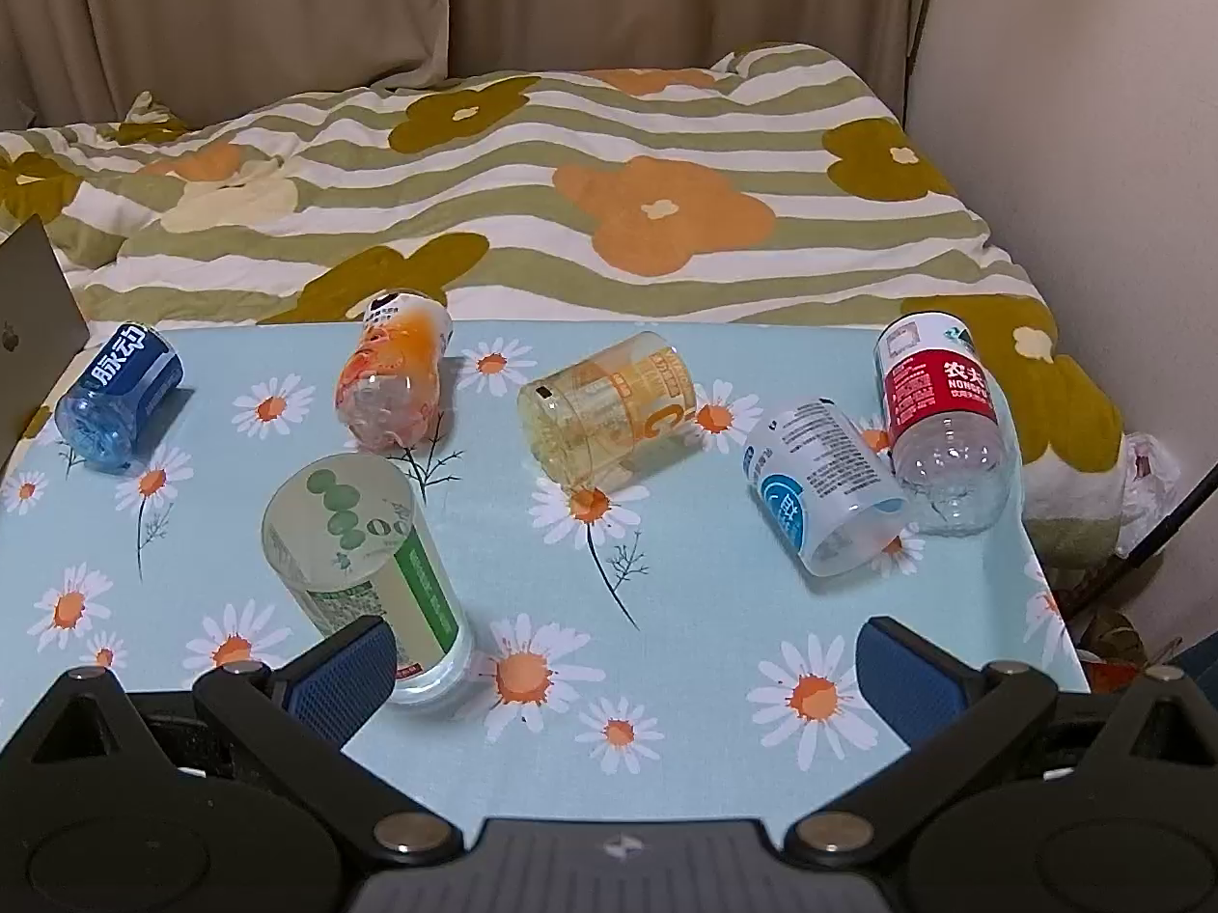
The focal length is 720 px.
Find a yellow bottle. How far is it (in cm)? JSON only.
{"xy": [622, 397], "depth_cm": 36.4}
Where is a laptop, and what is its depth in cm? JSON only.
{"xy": [22, 322], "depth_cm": 66.5}
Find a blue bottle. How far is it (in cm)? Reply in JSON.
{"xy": [103, 414], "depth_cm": 37.3}
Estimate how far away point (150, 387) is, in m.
0.407
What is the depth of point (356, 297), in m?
0.820
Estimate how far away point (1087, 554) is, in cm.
55.1
